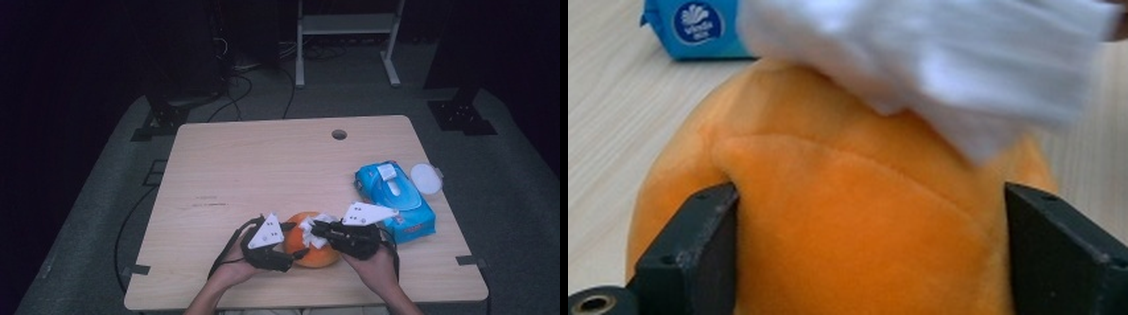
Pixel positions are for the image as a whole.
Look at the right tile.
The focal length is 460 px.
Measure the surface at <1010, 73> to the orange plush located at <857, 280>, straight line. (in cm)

4.6

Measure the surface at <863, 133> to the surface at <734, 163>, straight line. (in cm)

2.6

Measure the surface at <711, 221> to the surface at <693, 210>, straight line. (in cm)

0.5

